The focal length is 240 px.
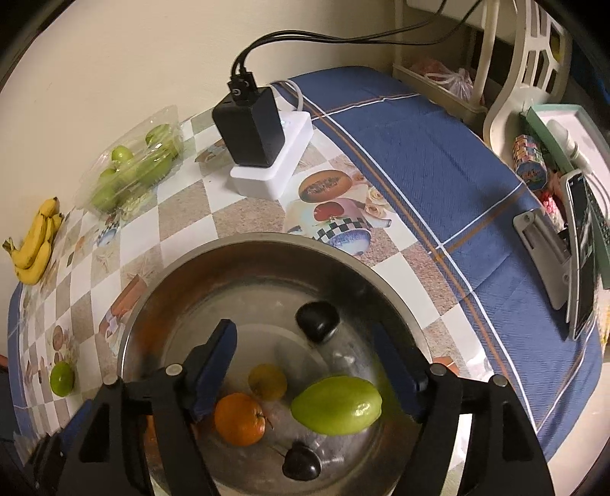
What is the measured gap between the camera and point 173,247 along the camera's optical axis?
0.680ft

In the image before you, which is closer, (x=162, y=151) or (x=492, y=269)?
(x=492, y=269)

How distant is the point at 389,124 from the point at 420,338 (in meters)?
0.25

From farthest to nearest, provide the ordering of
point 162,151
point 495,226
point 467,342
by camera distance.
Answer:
1. point 162,151
2. point 495,226
3. point 467,342

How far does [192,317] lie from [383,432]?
6.64 inches

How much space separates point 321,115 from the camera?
26.3cm

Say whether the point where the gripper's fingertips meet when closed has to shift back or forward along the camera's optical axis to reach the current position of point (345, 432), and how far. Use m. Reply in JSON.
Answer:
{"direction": "back", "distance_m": 0.023}

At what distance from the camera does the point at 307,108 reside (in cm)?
27.5

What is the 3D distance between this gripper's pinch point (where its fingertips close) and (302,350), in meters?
0.04

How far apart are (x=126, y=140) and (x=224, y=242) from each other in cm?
30.6

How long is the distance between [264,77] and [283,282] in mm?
376

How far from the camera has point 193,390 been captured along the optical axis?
61 mm

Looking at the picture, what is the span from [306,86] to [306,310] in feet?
1.18

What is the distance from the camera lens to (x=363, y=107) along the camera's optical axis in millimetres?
264

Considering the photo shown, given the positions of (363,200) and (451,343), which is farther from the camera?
(363,200)

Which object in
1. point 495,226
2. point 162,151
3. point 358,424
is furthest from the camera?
point 162,151

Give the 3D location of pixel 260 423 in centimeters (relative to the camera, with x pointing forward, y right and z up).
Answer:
(11.8, -2.7, -10.0)

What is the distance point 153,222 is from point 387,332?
260mm

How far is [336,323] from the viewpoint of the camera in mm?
146

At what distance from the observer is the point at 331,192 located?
208 mm

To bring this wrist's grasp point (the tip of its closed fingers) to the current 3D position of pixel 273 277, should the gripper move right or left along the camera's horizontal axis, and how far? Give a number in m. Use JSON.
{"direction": "left", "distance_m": 0.024}

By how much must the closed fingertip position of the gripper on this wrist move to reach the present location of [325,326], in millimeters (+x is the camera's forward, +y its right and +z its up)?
(12, 12, -3)

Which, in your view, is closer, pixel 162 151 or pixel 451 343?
pixel 451 343

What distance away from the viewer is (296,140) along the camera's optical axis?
20.9cm

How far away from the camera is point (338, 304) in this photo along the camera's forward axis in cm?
15.9

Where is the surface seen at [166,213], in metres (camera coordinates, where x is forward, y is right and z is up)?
(0.228, -0.156, 0.056)

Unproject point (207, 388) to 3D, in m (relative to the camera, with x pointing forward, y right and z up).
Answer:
(0.069, -0.034, -0.044)
